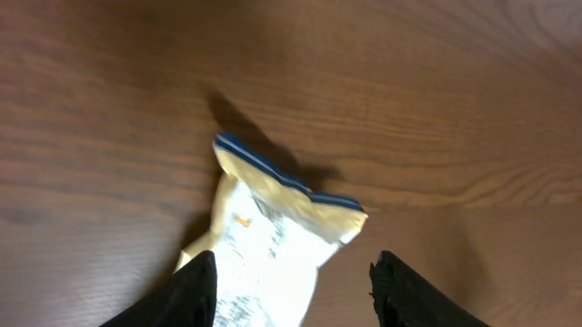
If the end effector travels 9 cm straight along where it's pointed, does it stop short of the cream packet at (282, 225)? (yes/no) no
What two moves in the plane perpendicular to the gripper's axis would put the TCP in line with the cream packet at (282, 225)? left by 0.5 cm / down by 3.5 cm
